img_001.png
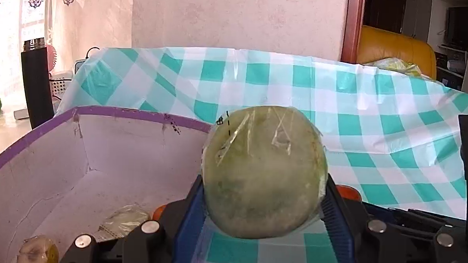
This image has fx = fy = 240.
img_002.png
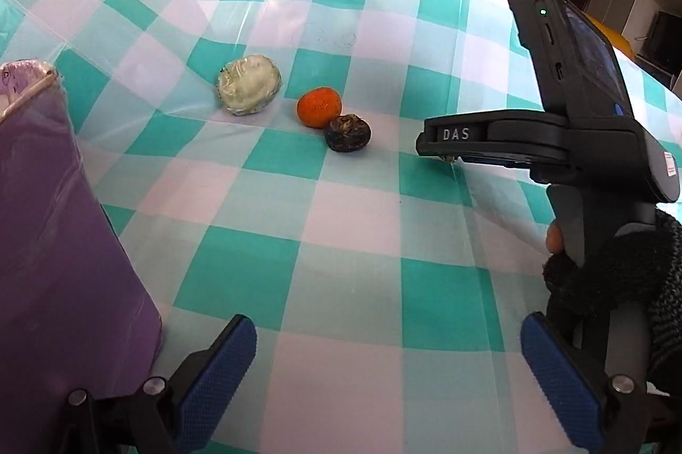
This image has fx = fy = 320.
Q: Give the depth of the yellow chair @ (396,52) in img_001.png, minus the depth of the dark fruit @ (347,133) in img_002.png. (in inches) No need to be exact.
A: 46 in.
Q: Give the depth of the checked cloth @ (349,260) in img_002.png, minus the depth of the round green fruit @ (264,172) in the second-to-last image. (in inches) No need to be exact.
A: 3 in.
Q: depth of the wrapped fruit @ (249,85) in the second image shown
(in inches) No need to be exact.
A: 10 in.
